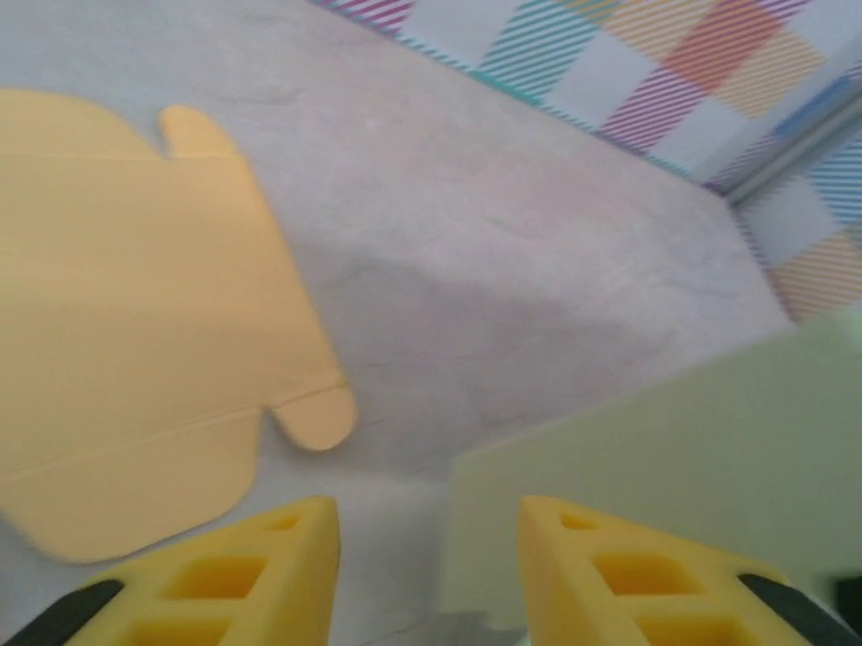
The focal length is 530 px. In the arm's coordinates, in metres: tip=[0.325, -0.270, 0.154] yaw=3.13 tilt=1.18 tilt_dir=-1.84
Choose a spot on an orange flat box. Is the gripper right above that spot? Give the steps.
Orange flat box: pixel (121, 323)
Going straight down, the gripper lands at: (224, 622)
Offset right in the image: about -0.066 m
Offset up in the image: about 0.104 m
Image right, in the arm's axes = (cos(yaw), sin(yaw)) = (cos(3.13), sin(3.13)) = (-1.000, 0.012)
Image up, in the arm's axes = (-sin(yaw), cos(yaw)) = (-0.012, -1.000)
Move = offset right * image right + offset up * image up = -0.066 * (-1.000, 0.012) + 0.104 * (-0.012, -1.000) = (0.065, -0.105) m
New position = tip + move = (0.325, -0.270) + (0.065, -0.105) = (0.390, -0.375) m
Distance to move = sqrt(0.065^2 + (-0.105)^2) = 0.123 m
Lined up (within 0.02 m)? 0.123 >= 0.02, so no
